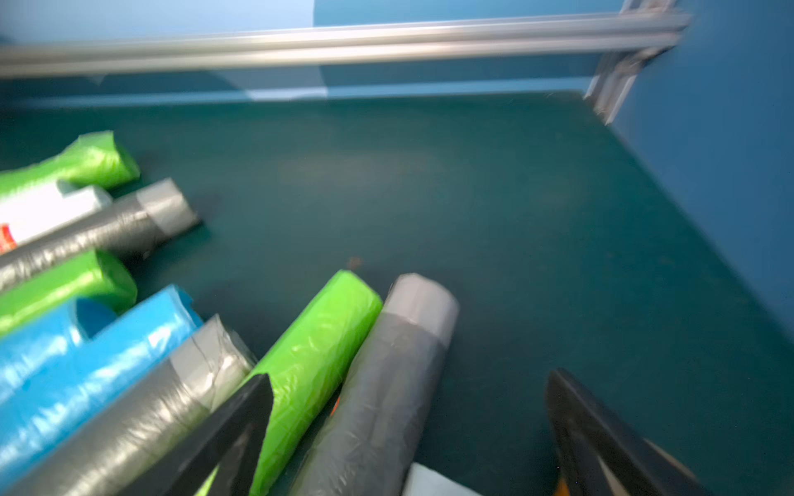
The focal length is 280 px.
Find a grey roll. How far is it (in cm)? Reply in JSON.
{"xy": [359, 457], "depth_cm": 12.6}
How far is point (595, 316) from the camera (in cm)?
21.0
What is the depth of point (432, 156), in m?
0.347
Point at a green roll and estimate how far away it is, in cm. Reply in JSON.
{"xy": [92, 276], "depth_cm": 20.2}
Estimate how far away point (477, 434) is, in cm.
16.5
